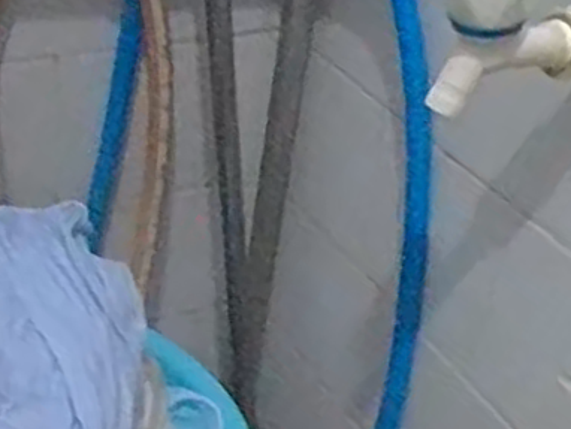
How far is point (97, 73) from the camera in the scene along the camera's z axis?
0.784m

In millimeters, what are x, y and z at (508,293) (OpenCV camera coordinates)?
(152, 54, 673)

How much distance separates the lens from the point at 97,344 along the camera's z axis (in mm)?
545

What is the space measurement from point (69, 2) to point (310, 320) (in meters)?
0.386

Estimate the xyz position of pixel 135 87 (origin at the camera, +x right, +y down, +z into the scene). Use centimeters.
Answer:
(-12.6, -10.6, 79.6)

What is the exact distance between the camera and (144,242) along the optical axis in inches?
33.08

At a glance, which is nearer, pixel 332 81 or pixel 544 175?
pixel 544 175

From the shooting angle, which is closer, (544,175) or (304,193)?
(544,175)

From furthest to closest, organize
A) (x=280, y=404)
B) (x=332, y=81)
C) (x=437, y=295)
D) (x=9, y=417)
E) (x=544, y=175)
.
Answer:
(x=280, y=404) → (x=332, y=81) → (x=437, y=295) → (x=544, y=175) → (x=9, y=417)

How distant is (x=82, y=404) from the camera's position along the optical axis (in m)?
0.522

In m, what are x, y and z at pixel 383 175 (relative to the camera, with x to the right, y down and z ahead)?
(0.087, -0.035, 0.876)

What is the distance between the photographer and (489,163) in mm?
650

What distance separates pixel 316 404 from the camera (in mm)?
953

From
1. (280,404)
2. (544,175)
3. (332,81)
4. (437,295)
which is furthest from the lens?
(280,404)

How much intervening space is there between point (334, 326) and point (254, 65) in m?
0.276

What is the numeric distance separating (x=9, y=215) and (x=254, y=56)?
0.281 m

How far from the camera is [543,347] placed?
0.660 m

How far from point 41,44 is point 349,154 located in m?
0.291

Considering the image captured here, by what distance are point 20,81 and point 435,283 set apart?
0.360 meters

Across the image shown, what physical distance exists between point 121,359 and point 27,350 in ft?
0.191

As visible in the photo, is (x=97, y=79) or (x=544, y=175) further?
(x=97, y=79)

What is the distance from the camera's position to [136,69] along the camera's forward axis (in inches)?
30.83

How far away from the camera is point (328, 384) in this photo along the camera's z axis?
94.8cm
